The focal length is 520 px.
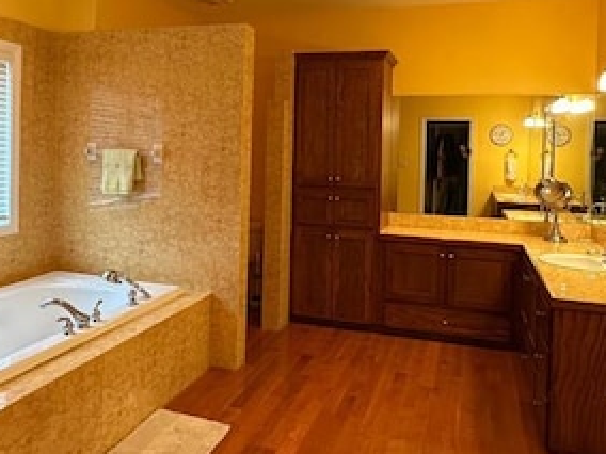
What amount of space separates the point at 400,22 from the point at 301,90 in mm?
1096

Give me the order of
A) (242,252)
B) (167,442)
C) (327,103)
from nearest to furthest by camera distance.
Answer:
(167,442) < (242,252) < (327,103)

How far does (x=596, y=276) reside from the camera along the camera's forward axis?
303 cm

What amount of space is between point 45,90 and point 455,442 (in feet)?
11.2

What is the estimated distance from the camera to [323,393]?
3.29 m

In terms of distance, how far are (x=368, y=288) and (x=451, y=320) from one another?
65 cm

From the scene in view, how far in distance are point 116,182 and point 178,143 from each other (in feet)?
1.68

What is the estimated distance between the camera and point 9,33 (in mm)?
3207

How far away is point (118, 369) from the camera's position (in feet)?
8.61

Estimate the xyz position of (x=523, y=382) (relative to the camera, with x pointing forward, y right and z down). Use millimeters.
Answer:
(3529, 1364, 927)

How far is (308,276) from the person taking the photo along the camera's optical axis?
14.5 feet

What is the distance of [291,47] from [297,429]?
3316 millimetres

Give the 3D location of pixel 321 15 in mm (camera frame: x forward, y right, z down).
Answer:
(4546, 149, -1977)

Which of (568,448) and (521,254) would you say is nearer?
(568,448)

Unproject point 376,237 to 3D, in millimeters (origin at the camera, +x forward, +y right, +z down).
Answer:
(4218, 561, 38)

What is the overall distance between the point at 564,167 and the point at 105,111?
11.3ft

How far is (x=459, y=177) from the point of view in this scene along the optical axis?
14.3ft

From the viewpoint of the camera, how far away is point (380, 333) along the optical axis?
4313 mm

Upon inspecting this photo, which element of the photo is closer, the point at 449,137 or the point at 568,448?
the point at 568,448

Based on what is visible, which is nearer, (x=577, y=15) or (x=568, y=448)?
(x=568, y=448)

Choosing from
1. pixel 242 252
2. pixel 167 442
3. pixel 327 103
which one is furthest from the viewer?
pixel 327 103

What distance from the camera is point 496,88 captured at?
4.22m

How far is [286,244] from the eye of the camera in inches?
171
